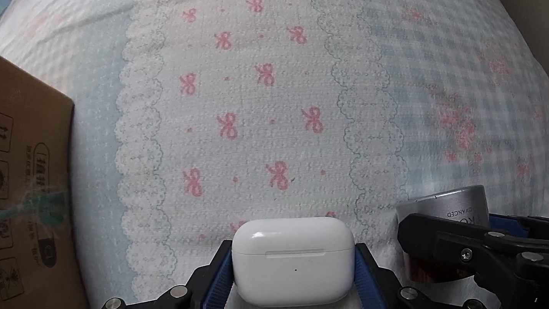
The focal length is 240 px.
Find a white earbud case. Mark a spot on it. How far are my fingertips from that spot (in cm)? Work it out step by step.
Where the fingertips would meet: at (294, 249), depth ≈ 13.1 cm
White earbud case: at (293, 261), depth ≈ 9.7 cm
Forward = object depth - fingertip depth = 9.7 - 13.1 = -3.4 cm
Right of the fingertips ≈ 0.0 cm
Down from the fingertips ≈ -0.4 cm
Straight-line distance = sqrt(forward^2 + right^2 + down^2) = sqrt((-3.4)^2 + 0.0^2 + (-0.4)^2) = 3.4 cm
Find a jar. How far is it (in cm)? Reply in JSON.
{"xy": [444, 204], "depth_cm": 9.6}
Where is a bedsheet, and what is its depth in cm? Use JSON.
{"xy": [276, 86], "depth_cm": 13.0}
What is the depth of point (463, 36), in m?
0.14
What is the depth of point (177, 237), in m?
0.12
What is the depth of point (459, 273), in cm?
8.3
